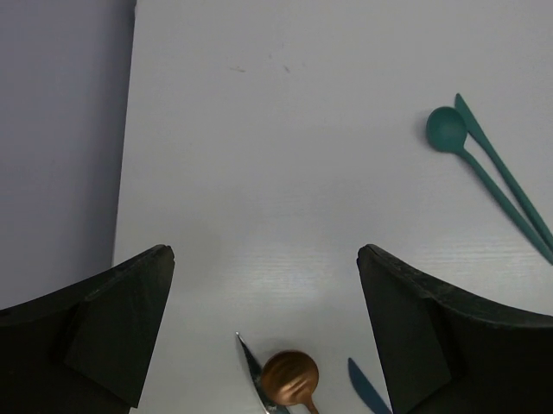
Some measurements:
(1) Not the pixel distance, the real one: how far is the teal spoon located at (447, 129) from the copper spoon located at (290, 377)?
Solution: 0.270 m.
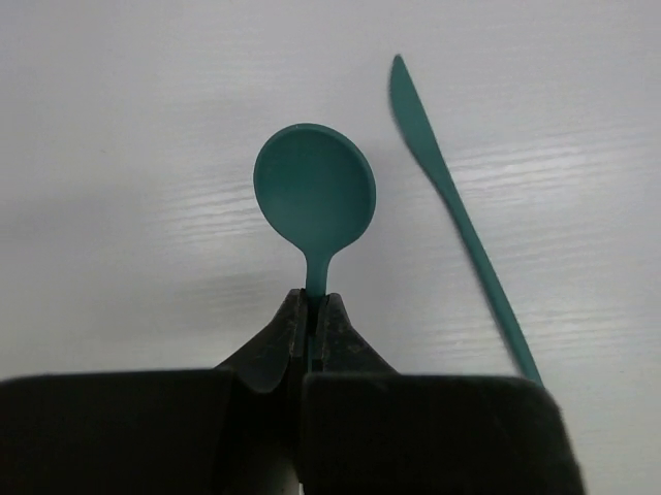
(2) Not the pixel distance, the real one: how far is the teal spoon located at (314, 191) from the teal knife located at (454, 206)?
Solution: 0.084 m.
